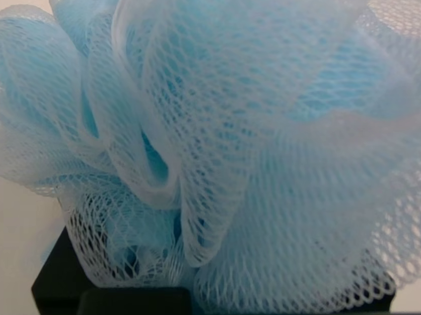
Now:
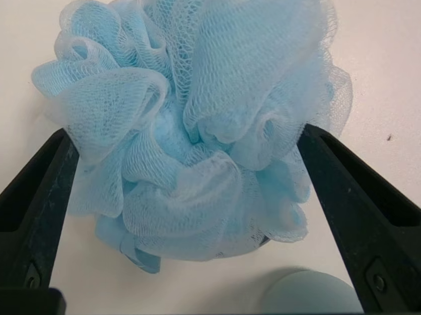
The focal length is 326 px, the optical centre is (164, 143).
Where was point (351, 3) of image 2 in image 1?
out of view
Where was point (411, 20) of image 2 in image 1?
out of view
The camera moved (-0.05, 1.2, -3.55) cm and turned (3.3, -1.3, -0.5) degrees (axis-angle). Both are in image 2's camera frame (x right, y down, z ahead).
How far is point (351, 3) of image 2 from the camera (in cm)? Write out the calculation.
In image 1: out of view, so can't triangulate
Depth ≈ 21.8 cm
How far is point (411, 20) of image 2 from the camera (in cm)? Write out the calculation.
In image 1: out of view, so can't triangulate
Depth ≈ 21.5 cm
